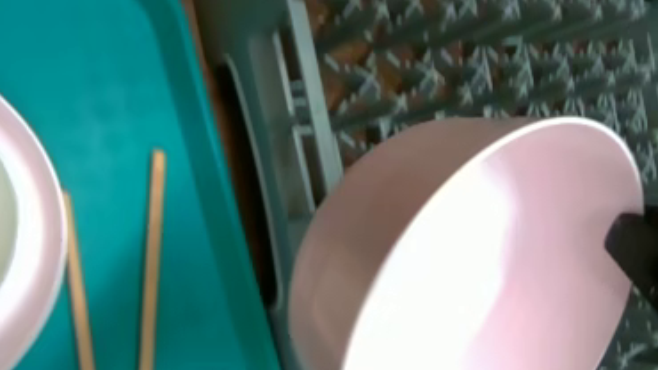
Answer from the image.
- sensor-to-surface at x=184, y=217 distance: 0.351 meters
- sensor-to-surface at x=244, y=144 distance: 0.372 meters
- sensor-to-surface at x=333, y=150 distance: 0.291 meters
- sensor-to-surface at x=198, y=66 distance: 0.351 meters
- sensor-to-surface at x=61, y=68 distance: 0.330 meters
